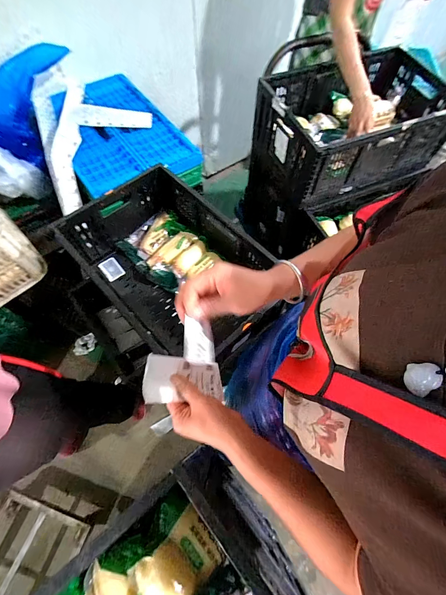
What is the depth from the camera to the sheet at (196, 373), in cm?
38.8
